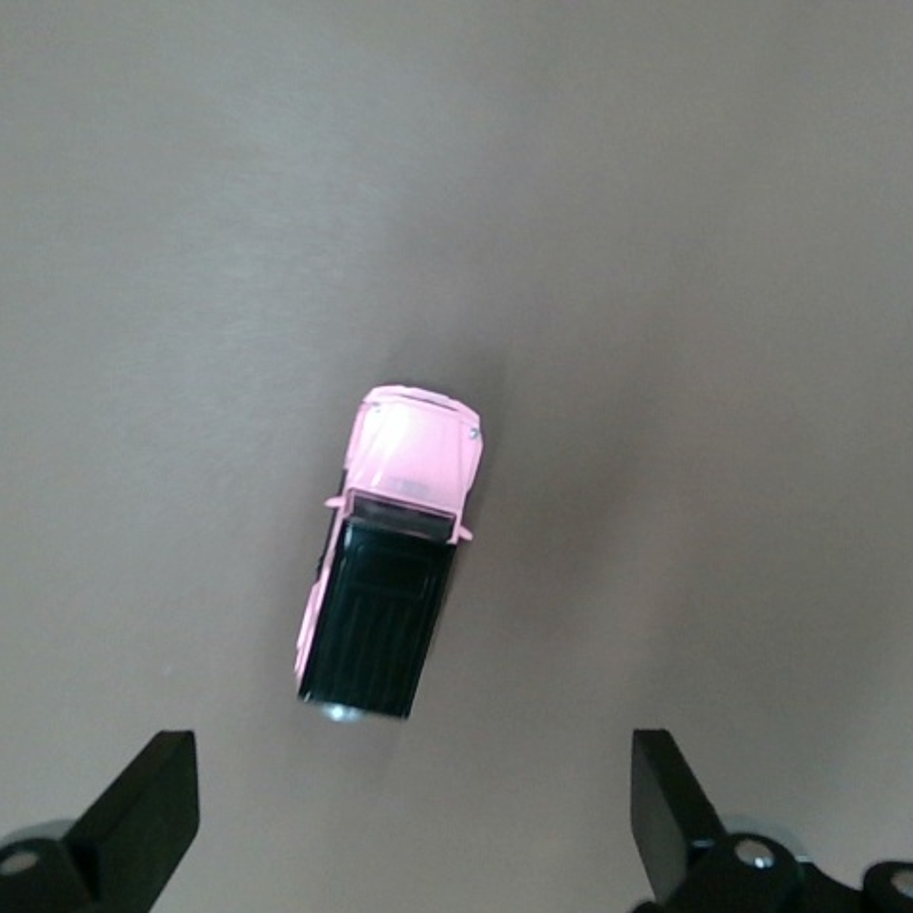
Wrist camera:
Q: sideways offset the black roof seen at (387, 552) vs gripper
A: left 17 mm
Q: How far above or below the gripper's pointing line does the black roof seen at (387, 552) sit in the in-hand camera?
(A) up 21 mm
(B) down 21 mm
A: (A) up 21 mm
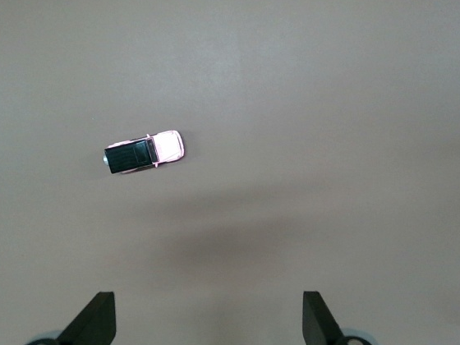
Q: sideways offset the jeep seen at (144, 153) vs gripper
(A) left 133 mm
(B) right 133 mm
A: (A) left 133 mm
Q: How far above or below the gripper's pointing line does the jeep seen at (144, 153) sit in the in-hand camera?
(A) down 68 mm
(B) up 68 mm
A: (B) up 68 mm
